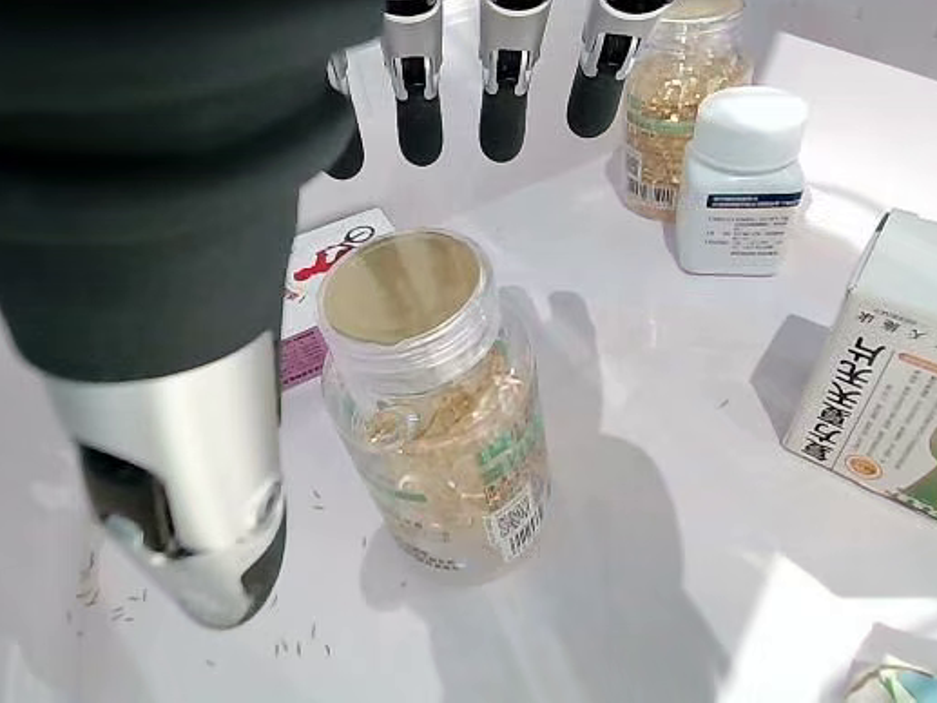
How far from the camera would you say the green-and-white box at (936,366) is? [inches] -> About 5.3in.
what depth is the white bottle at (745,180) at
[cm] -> It's about 21.7cm away.
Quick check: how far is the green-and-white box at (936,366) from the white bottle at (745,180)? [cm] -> Close to 10.1cm.
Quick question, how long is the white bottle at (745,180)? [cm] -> Around 7.8cm, longest side.
